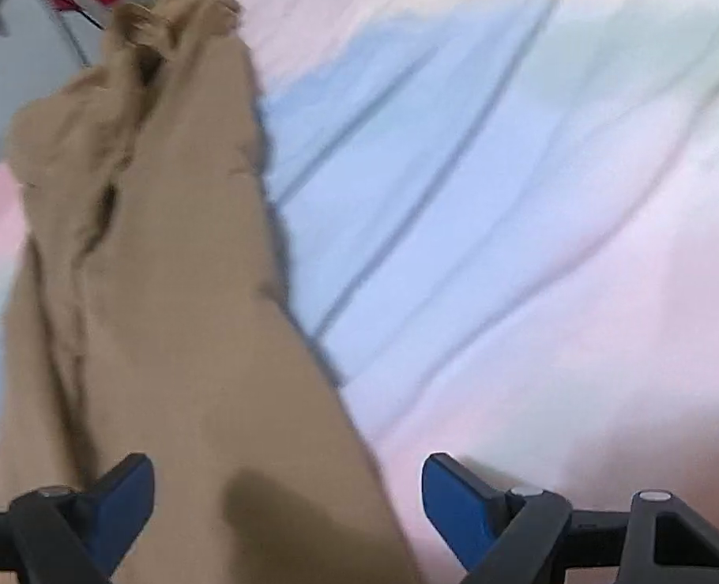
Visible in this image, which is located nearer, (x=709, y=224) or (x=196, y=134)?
(x=709, y=224)

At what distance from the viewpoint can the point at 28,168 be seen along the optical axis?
1.574ft

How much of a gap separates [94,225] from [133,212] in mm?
64

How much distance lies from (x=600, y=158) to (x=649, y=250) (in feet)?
0.147

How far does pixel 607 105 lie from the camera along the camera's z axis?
0.709ft

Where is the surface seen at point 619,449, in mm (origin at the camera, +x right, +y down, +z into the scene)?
(74, 43, 150)

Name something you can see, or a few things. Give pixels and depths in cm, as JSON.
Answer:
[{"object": "bedsheet", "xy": [593, 191], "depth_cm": 19.8}, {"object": "trousers", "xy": [167, 310], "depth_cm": 26.1}]

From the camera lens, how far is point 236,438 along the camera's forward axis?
200mm

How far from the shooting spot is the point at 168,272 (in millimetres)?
276

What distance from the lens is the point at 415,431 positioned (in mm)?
188

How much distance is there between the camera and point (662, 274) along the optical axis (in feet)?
0.558

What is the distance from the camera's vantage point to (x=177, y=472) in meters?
0.205

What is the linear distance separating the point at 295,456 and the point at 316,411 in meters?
0.017

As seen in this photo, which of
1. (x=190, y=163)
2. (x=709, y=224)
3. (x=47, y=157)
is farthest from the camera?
(x=47, y=157)

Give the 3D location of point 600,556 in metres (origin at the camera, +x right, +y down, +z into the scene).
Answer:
(0.041, 0.042, 0.083)

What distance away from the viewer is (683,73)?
0.200 meters

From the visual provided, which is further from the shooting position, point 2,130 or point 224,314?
point 2,130

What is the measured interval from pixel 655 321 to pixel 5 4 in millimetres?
1843
